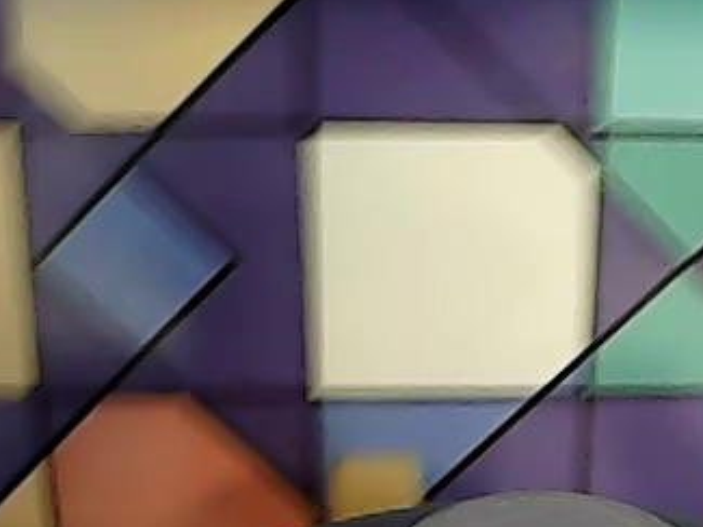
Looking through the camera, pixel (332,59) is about 28.1 cm away.
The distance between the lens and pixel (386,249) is 29.1 cm.
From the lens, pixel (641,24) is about 27.8 cm away.
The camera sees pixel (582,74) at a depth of 28.1 cm.
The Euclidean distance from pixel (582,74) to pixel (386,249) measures 5.3 cm.
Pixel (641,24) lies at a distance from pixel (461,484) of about 10.5 cm.
